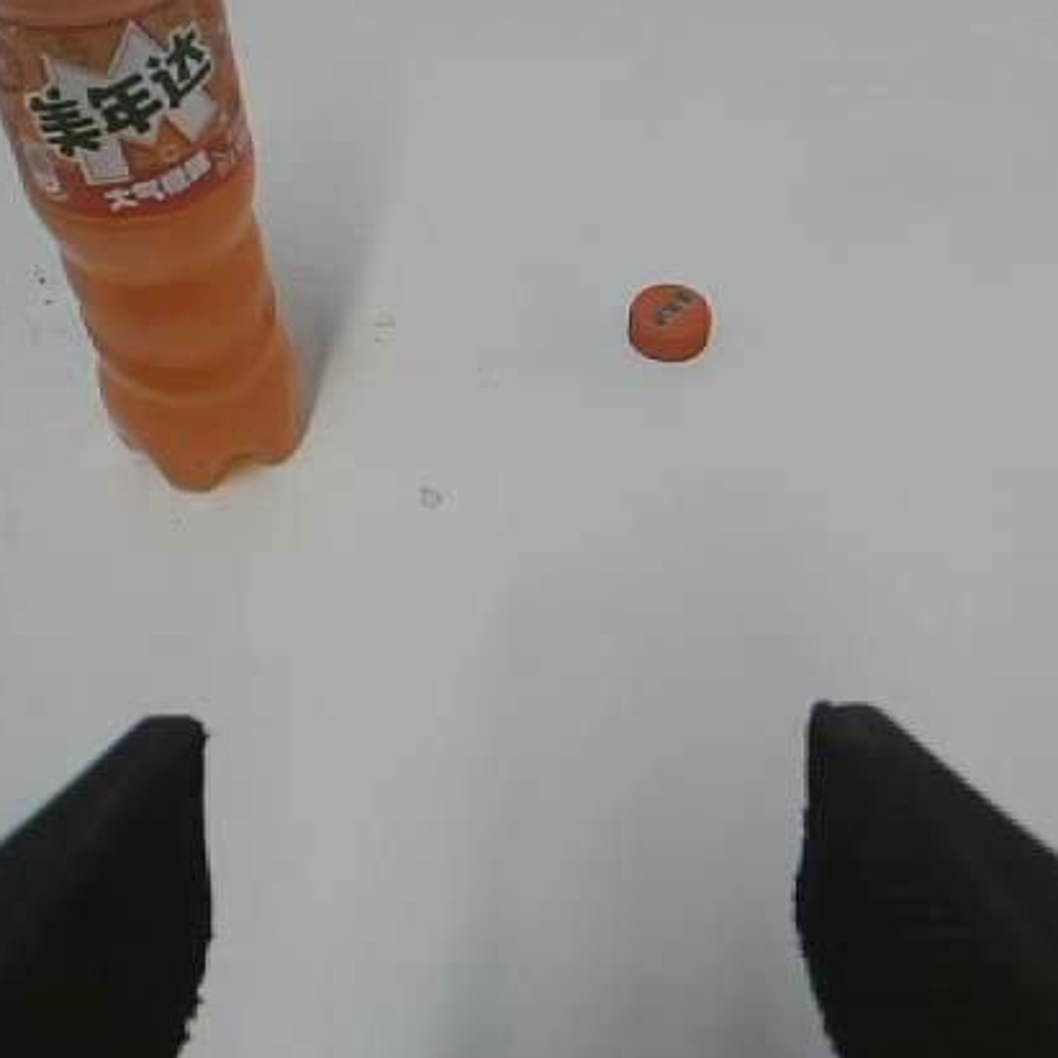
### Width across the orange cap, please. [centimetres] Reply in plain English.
My estimate is 2.9 cm.

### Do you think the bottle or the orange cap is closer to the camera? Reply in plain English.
Looks like the bottle.

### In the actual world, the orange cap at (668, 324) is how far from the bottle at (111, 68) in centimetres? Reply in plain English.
Approximately 21.9 cm.

